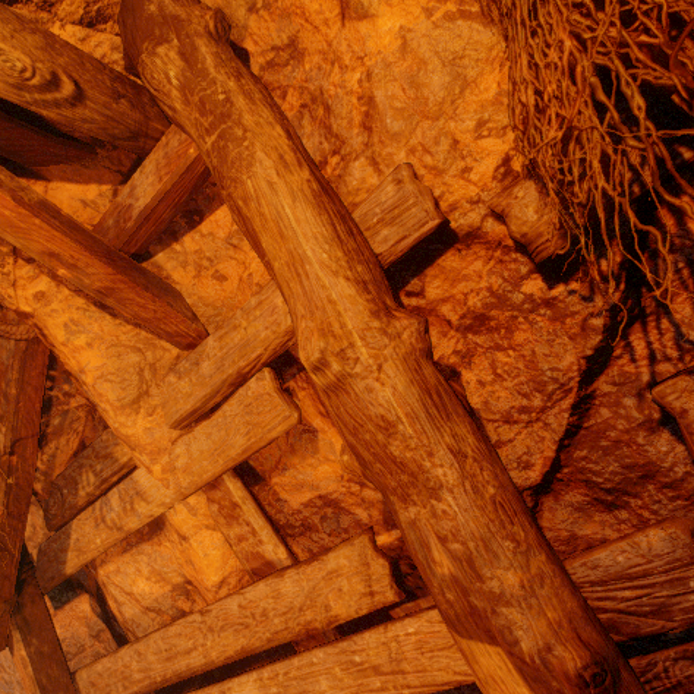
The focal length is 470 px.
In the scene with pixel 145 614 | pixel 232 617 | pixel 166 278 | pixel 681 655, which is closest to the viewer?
pixel 681 655

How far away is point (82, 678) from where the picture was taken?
2.34 m

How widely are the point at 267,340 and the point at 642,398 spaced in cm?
126

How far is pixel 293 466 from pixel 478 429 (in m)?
1.01

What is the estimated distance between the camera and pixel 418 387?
131 cm

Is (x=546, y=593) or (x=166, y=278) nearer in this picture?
(x=546, y=593)

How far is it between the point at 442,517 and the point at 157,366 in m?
1.45

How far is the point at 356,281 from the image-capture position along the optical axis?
1.43 m

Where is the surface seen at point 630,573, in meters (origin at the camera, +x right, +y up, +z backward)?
(0.76, -0.62, -1.33)

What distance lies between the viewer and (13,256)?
1.83m

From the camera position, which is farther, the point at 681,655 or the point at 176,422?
the point at 176,422

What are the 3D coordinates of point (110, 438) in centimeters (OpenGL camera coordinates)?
(-119, -46, -223)

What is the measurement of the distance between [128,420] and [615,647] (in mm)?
1885

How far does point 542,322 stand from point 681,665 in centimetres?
99

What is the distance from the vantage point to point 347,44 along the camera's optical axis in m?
1.73

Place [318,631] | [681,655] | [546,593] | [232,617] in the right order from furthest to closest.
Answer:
1. [232,617]
2. [318,631]
3. [681,655]
4. [546,593]

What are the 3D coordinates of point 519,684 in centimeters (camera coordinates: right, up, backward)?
(42, -85, -119)

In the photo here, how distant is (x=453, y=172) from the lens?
1612 millimetres

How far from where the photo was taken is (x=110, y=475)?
2242mm

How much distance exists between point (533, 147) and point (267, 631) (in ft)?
6.32

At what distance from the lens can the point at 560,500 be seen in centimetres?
167

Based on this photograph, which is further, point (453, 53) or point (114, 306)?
point (114, 306)

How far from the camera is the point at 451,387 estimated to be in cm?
141
